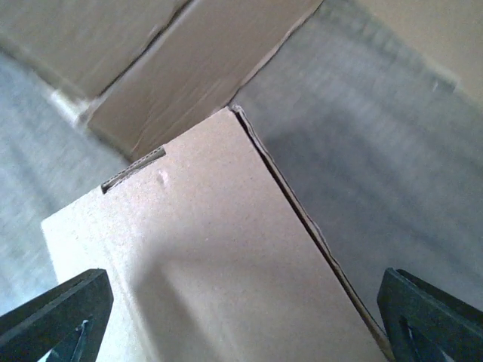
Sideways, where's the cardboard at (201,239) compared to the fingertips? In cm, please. 1.5 to the left
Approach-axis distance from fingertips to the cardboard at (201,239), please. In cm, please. 1.2
